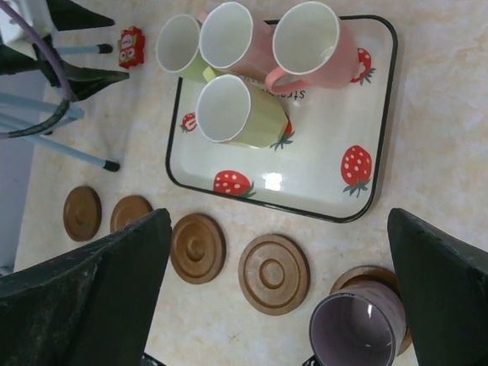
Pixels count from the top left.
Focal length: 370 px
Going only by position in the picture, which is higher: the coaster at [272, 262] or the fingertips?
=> The fingertips
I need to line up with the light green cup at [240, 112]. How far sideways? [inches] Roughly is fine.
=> Left by 2 in
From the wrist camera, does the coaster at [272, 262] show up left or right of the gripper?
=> Left
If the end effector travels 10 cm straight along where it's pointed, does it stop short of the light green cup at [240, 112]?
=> Yep
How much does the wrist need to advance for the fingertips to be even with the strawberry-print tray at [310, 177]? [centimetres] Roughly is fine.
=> 23 cm
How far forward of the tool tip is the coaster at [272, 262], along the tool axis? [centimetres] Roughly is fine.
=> 15 cm
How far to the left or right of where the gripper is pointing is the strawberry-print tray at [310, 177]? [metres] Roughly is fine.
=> Right by 0.03 m
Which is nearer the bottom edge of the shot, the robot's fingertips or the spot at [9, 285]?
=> The spot at [9, 285]
